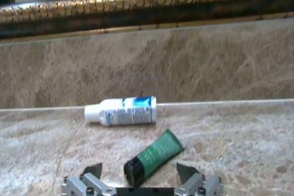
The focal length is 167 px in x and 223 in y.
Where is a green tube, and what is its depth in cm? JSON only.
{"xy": [153, 155], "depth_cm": 22.6}
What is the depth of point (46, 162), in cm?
26.7
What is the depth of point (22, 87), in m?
0.409
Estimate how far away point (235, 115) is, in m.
0.326
